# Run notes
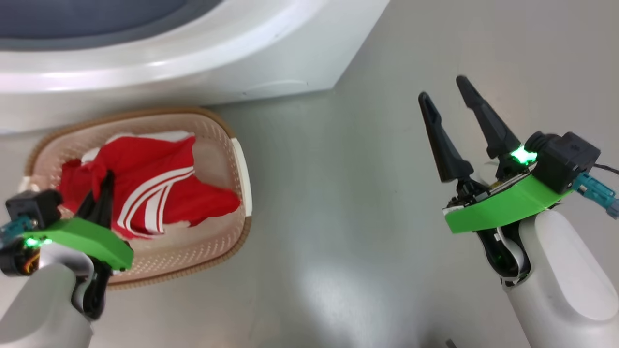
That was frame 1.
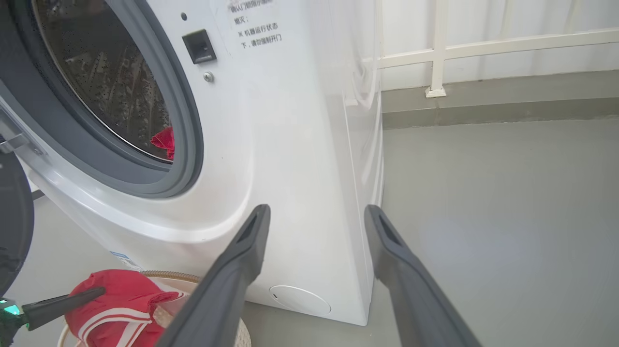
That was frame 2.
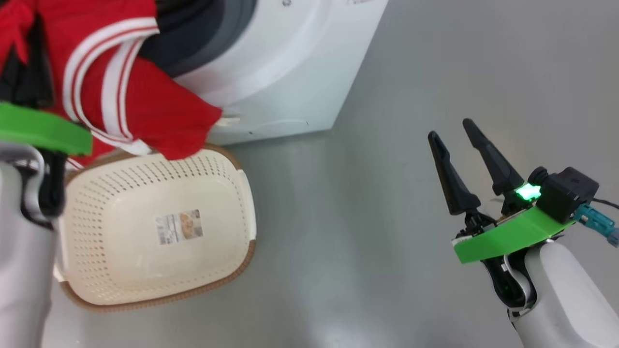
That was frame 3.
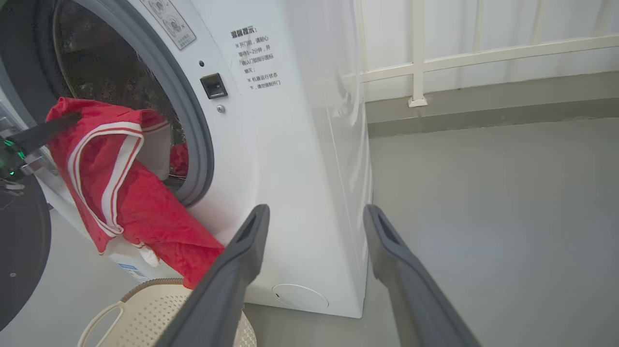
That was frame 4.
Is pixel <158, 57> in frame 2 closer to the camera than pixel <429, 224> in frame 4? yes
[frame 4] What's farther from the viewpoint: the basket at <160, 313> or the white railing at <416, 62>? the white railing
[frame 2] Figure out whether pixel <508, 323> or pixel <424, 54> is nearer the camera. pixel <508, 323>
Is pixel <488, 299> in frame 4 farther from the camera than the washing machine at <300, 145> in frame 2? yes
